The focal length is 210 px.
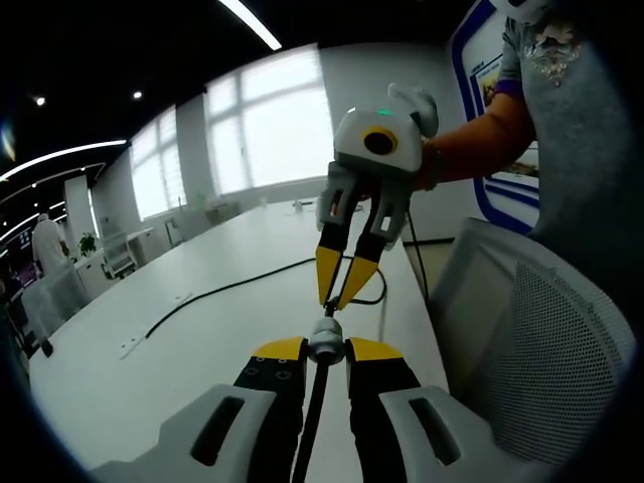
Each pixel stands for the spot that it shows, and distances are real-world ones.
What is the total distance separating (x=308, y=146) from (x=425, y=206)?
5.245 feet

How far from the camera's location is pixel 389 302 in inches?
14.92

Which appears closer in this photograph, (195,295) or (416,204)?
(195,295)

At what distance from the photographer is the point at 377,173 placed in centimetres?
18.6

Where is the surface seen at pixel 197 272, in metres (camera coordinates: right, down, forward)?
(-0.450, 0.104, 0.658)

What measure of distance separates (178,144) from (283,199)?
7.696ft

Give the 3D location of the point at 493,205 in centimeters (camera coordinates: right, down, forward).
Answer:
(169.1, -37.1, 161.0)

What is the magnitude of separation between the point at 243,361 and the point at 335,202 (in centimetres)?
27.8

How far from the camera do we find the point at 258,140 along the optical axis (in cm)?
255.9

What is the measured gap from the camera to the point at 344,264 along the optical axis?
57.1 centimetres

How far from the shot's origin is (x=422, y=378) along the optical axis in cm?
20.9

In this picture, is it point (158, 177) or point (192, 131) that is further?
point (158, 177)

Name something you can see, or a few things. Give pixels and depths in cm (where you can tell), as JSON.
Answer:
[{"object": "mesh office chair", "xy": [543, 343]}, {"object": "gland", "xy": [324, 339], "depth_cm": 10.6}]

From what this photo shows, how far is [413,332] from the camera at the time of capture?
0.959 feet

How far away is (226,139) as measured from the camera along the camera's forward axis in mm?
2654

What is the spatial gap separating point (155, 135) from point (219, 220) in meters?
2.83

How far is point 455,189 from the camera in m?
2.14

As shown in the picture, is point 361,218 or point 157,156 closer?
point 361,218
